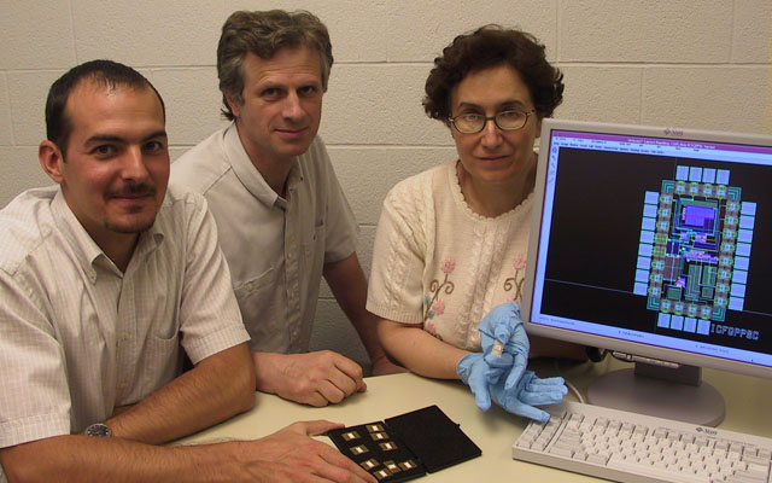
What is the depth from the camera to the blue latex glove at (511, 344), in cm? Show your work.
Edges: (495, 306), (516, 387)
Real size across the line of sight ≈ 14.4 cm
Apparent size = √((516 - 495)² + (387 - 306)²) = 84 px
Focal length ≈ 700 px
Depth = focal length × real size / apparent size = 700 × 14.4 / 84 = 120.0 cm
